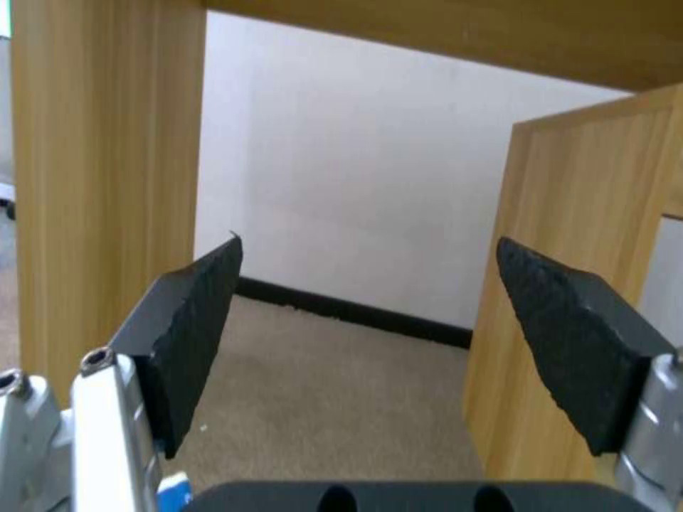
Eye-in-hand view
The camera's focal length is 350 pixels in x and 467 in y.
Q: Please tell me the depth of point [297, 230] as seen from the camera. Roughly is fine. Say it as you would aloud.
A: One hundred six centimetres
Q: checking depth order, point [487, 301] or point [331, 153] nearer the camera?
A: Point [487, 301]
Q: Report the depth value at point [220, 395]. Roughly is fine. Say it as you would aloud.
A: Sixty-seven centimetres
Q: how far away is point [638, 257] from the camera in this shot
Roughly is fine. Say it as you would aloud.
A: Thirty-four centimetres
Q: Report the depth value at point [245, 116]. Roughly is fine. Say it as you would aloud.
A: One hundred two centimetres
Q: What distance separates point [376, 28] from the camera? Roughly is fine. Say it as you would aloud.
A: Seventy centimetres
